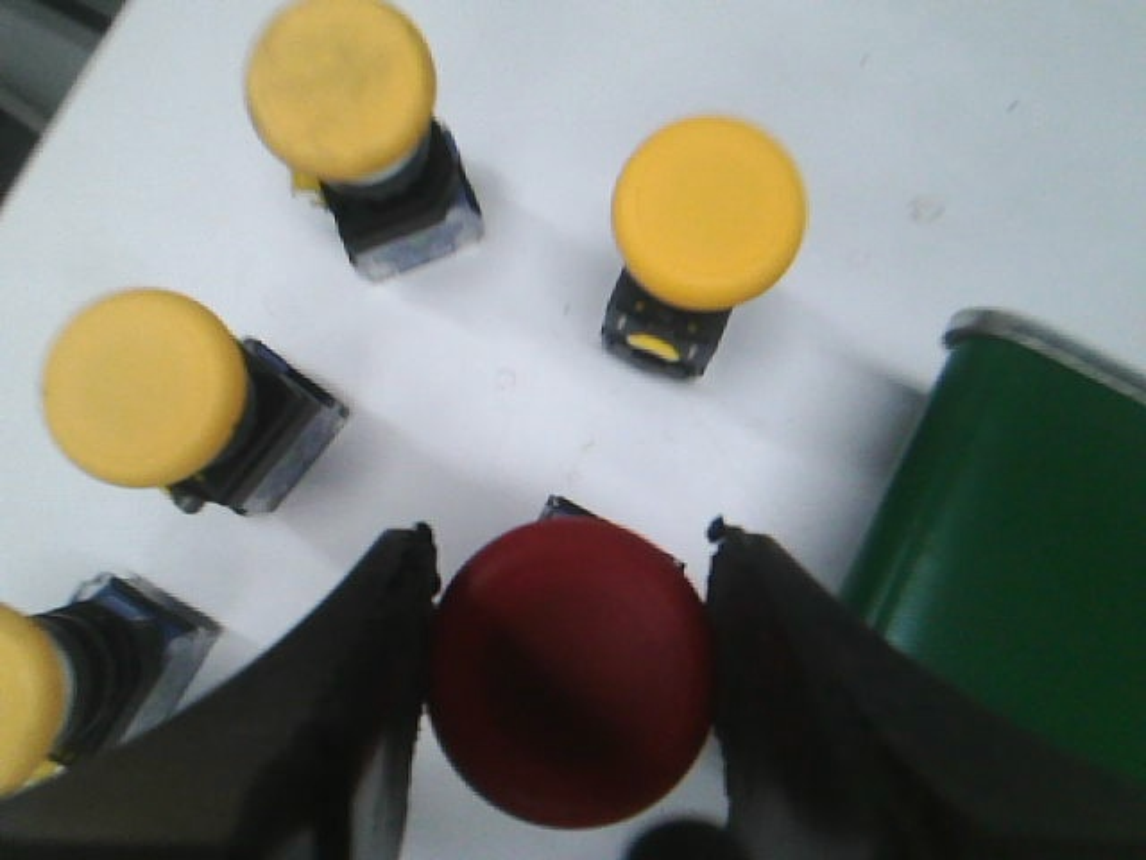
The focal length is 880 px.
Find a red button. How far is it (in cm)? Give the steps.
Position in the image: (570, 670)
Opposite edges: (432, 672), (711, 672)
Apparent size = 711 − 432 = 279 px
True size ≈ 3.6 cm
Depth = focal length × true size / apparent size = 880 × 3.6 / 279 = 11.4 cm
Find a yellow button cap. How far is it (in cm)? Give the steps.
Position in the image: (341, 72)
Opposite edges: (248, 90), (434, 90)
Apparent size = 434 − 248 = 186 px
True size ≈ 3.7 cm
Depth = focal length × true size / apparent size = 880 × 3.7 / 186 = 17.5 cm
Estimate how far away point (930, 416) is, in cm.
17.9
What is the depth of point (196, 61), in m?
0.258
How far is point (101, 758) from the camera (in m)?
0.070
